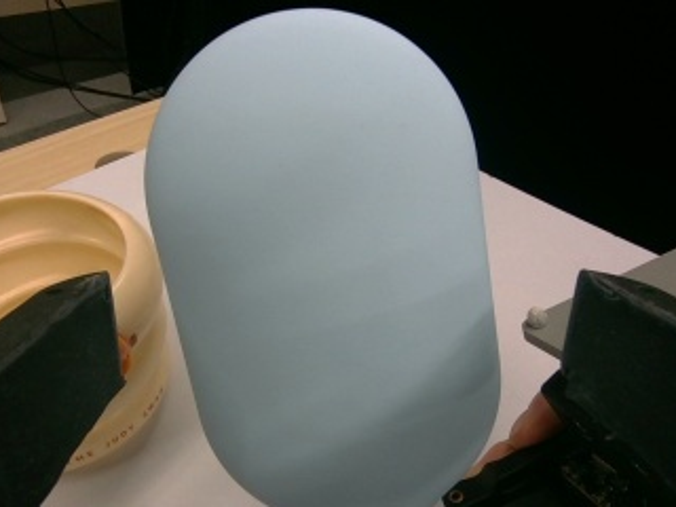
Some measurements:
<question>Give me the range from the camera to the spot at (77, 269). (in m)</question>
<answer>Maybe 0.230 meters.</answer>
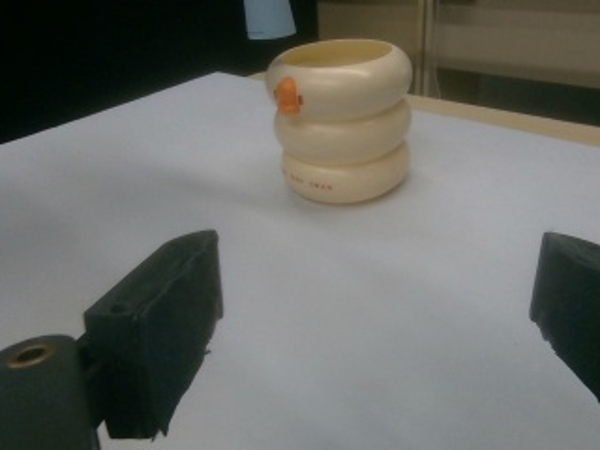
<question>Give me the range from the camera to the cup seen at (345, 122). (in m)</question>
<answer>Maybe 0.268 meters.</answer>
